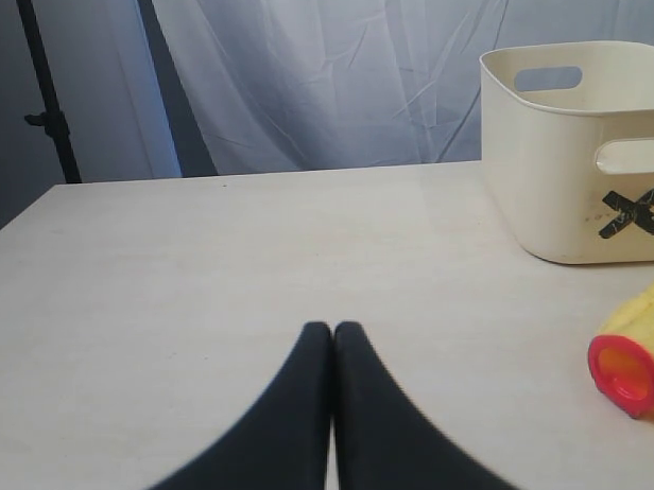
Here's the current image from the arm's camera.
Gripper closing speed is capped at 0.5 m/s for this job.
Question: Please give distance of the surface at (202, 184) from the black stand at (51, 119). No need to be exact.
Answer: approx 27 centimetres

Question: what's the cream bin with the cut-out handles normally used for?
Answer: storing or carrying things

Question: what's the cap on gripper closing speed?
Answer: 0.5 m/s

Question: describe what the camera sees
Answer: A pale tabletop with a cream bin at the back right, a yellow and red object at the right edge, a light sheet hanging behind, and dark gripper fingers at the bottom.

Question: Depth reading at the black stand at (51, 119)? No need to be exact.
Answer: Estimated at 76 centimetres.

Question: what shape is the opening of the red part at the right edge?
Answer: The red part's opening is roughly round.

